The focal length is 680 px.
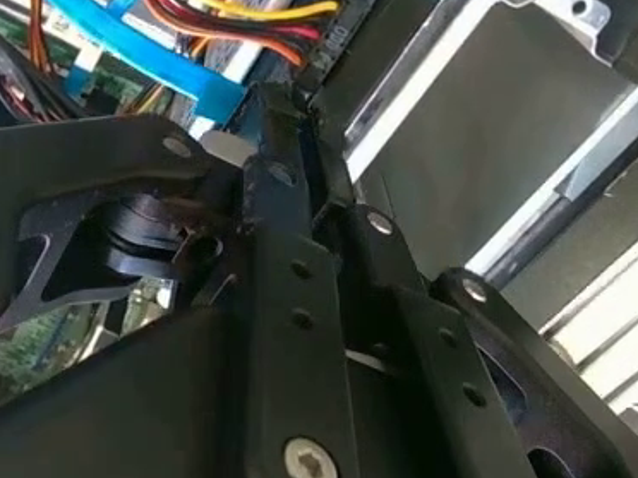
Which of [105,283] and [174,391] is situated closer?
[174,391]

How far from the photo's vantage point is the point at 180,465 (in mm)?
66

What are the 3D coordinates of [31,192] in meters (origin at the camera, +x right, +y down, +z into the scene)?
(-0.036, -0.006, 0.082)

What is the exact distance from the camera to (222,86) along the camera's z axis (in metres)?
0.150

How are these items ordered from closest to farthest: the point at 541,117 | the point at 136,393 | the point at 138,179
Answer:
1. the point at 136,393
2. the point at 138,179
3. the point at 541,117

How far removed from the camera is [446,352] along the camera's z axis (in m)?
0.094

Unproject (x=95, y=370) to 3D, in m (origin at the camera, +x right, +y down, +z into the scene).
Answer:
(-0.023, 0.014, 0.070)

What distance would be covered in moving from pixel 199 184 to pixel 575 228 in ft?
0.337

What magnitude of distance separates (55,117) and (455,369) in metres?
0.206

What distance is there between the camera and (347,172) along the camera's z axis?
141mm

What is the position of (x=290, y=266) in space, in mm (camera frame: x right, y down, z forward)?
(-4, 4, 91)

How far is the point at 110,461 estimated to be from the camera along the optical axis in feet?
0.205

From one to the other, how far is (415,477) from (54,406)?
41mm

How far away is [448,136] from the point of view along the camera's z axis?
26.7cm

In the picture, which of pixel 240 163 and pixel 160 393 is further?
pixel 240 163

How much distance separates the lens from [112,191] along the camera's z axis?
0.095 metres

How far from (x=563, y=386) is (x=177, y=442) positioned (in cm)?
6.6

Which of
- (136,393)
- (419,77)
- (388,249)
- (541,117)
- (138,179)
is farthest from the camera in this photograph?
(541,117)

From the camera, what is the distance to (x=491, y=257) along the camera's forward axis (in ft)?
0.607

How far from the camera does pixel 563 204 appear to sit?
0.174 m

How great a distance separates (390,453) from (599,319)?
40.8cm

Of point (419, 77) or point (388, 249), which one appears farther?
point (419, 77)

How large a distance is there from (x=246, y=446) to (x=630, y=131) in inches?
5.22
